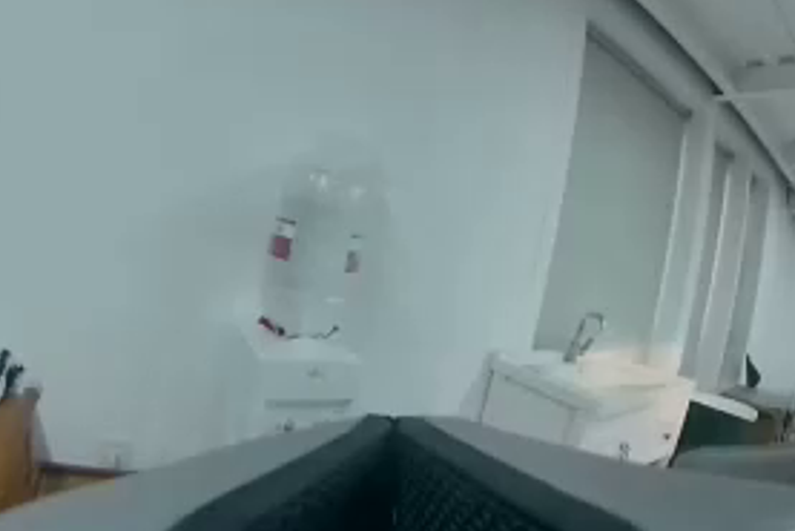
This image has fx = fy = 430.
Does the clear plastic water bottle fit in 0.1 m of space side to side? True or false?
False.
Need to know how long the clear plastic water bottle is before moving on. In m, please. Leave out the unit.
0.449
